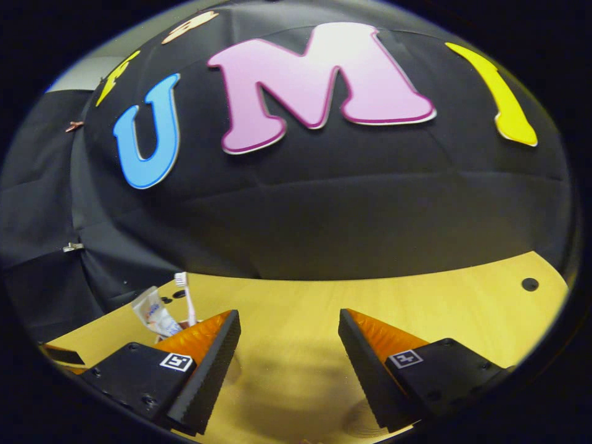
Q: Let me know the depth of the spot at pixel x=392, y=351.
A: In this image, the depth of the spot at pixel x=392, y=351 is roughly 2.9 inches.
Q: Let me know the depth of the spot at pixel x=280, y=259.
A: In this image, the depth of the spot at pixel x=280, y=259 is roughly 16.8 inches.
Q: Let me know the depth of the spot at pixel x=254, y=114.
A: In this image, the depth of the spot at pixel x=254, y=114 is roughly 11.1 inches.
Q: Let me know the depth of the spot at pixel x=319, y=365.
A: In this image, the depth of the spot at pixel x=319, y=365 is roughly 7.7 inches.
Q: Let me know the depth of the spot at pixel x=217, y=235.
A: In this image, the depth of the spot at pixel x=217, y=235 is roughly 17.3 inches.
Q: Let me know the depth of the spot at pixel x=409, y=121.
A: In this image, the depth of the spot at pixel x=409, y=121 is roughly 9.2 inches.
